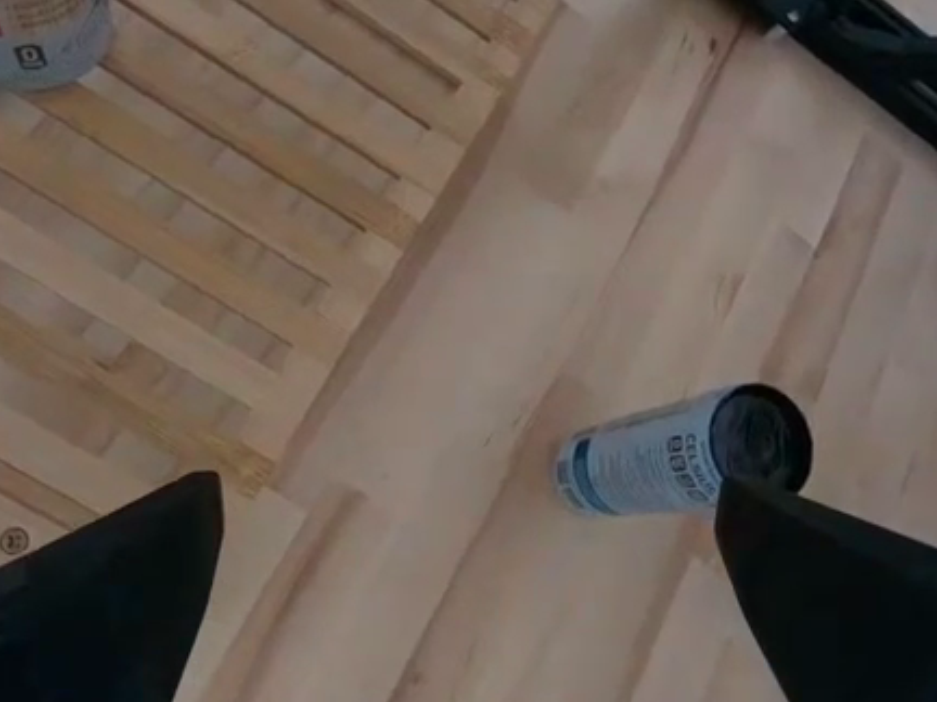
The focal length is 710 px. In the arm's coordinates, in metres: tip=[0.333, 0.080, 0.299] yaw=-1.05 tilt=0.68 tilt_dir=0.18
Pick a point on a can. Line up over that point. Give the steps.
Can: at (679, 449)
Spot straight below the gripper: (305, 574)
Gap right in the picture: about 0.155 m
Gap up in the picture: about 0.053 m
Picture right, in the arm's axes = (cos(yaw), sin(yaw)) = (cos(-1.05), sin(-1.05)) = (0.498, -0.867)
Picture up, in the arm's axes = (-sin(yaw), cos(yaw)) = (0.867, 0.498)
Move = gap right * picture right + gap up * picture up = 0.155 * (0.498, -0.867) + 0.053 * (0.867, 0.498) = (0.123, -0.108) m
Target = tip + move = (0.333, 0.080) + (0.123, -0.108) = (0.456, -0.028) m
Length of the move = sqrt(0.123^2 + (-0.108)^2) = 0.164 m
Already lined up (within 0.02 m)? 0.164 >= 0.02, so no
